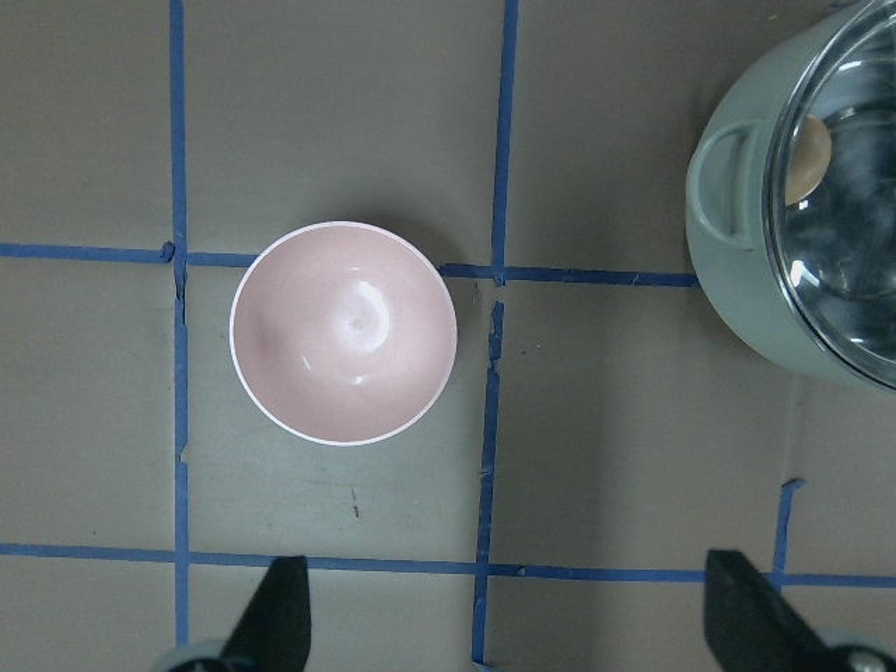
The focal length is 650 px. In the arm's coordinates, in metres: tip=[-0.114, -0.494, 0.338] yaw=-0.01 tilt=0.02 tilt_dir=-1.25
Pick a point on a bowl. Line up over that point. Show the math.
Bowl: at (343, 325)
Going straight down, the gripper lands at: (465, 357)
Offset right in the picture: about -0.091 m
Offset up in the picture: about 0.026 m
Picture right, in the arm's axes = (cos(yaw), sin(yaw)) = (cos(-0.01), sin(-0.01)) = (1.000, -0.010)
Picture up, in the arm's axes = (-sin(yaw), cos(yaw)) = (0.010, 1.000)
Move = offset right * picture right + offset up * picture up = -0.091 * (1.000, -0.010) + 0.026 * (0.010, 1.000) = (-0.091, 0.027) m
Goal = tip + move = (-0.114, -0.494) + (-0.091, 0.027) = (-0.205, -0.467) m
Length of the move = sqrt((-0.091)^2 + 0.027^2) = 0.095 m
Already lined up (within 0.02 m)? 0.095 >= 0.02, so no
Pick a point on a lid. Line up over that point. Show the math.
Lid: at (832, 171)
Going straight down, the gripper lands at: (465, 357)
Offset right in the picture: about 0.254 m
Offset up in the picture: about 0.135 m
Picture right, in the arm's axes = (cos(yaw), sin(yaw)) = (cos(-0.01), sin(-0.01)) = (1.000, -0.010)
Picture up, in the arm's axes = (-sin(yaw), cos(yaw)) = (0.010, 1.000)
Move = offset right * picture right + offset up * picture up = 0.254 * (1.000, -0.010) + 0.135 * (0.010, 1.000) = (0.255, 0.132) m
Goal = tip + move = (-0.114, -0.494) + (0.255, 0.132) = (0.141, -0.362) m
Length of the move = sqrt(0.255^2 + 0.132^2) = 0.287 m
Already lined up (within 0.02 m)? 0.287 >= 0.02, so no
